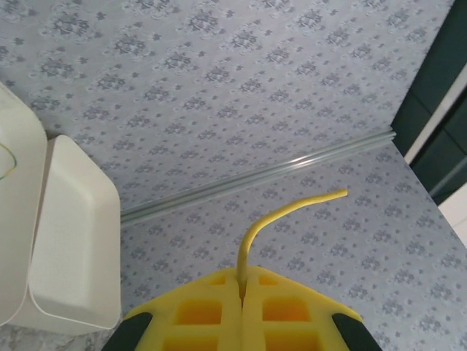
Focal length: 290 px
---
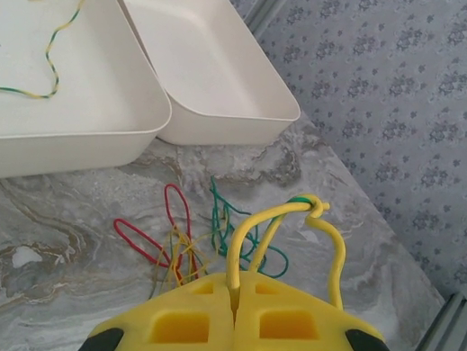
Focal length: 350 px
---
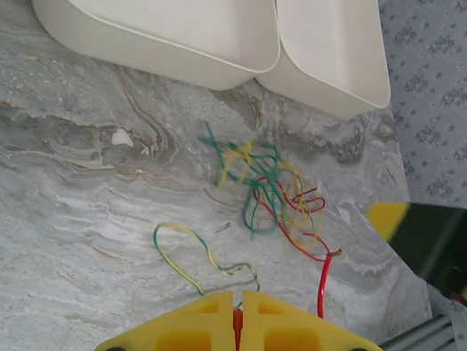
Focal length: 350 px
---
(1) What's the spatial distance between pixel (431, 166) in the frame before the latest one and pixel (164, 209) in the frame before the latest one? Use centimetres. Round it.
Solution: Roughly 53 cm.
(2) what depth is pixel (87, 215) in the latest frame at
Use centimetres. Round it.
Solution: 31 cm.
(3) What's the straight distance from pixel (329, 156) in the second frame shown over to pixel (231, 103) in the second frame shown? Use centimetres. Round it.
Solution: It's about 23 cm.
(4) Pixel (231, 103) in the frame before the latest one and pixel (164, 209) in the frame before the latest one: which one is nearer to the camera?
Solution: It's pixel (164, 209) in the frame before the latest one.
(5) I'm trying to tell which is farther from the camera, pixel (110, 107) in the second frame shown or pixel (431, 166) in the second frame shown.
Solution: Pixel (431, 166) in the second frame shown is farther.
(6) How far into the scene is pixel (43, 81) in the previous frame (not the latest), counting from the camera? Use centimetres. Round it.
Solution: Around 40 cm.
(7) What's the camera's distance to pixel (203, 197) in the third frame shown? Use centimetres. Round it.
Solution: Pixel (203, 197) in the third frame shown sits about 39 cm away.
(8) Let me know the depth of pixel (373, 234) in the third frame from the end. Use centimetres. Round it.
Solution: Maybe 82 cm.
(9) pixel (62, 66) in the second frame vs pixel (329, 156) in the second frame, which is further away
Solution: Pixel (329, 156) in the second frame sits farther back.
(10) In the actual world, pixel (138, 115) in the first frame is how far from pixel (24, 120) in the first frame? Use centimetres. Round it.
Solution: It comes to 20 cm.
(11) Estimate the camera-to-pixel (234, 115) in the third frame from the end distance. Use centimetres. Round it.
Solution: Maybe 70 cm.
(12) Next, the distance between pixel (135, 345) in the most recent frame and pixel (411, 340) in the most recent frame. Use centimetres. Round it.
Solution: My estimate is 66 cm.
